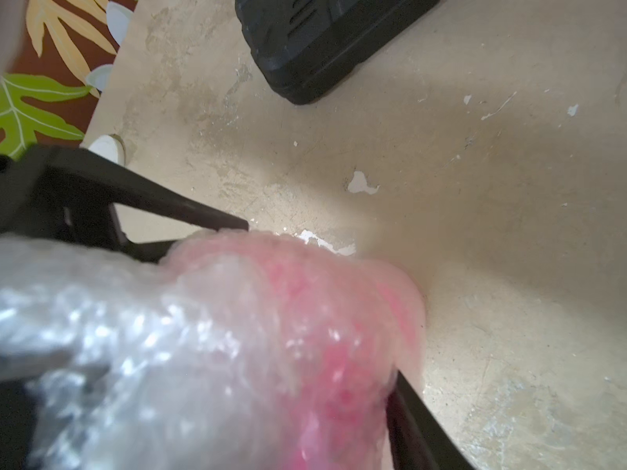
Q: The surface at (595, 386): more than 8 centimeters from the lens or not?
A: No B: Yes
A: B
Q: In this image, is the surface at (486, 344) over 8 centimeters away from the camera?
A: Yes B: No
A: A
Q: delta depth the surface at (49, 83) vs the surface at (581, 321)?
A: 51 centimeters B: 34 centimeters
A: B
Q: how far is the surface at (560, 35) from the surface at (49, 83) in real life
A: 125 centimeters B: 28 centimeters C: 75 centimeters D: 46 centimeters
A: C
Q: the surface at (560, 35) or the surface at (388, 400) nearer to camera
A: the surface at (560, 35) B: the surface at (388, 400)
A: B
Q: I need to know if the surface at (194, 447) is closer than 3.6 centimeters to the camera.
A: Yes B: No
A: B
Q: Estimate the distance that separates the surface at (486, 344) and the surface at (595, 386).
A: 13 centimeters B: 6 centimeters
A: B
